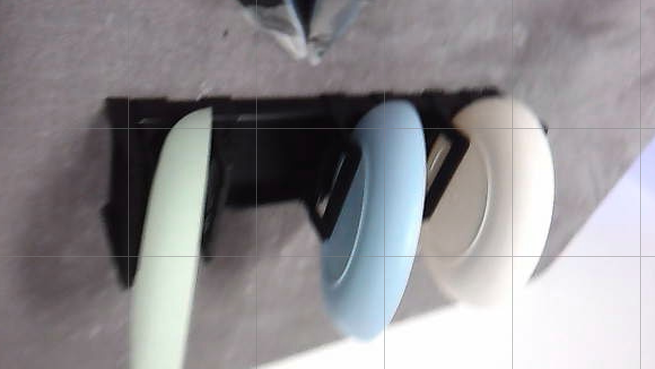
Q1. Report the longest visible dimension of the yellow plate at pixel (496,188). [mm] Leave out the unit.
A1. 181

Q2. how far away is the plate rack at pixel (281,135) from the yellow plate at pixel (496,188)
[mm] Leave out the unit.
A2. 187

